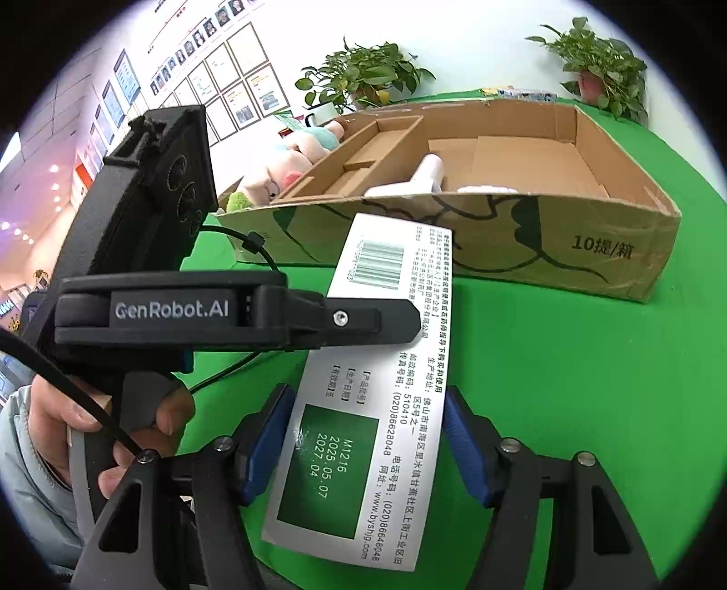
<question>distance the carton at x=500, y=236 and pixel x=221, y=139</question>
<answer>84.3 inches</answer>
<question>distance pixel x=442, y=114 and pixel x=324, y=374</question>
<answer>18.6 inches</answer>
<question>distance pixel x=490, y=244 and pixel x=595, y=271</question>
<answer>3.2 inches</answer>
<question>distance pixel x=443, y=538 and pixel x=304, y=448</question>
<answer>3.3 inches</answer>
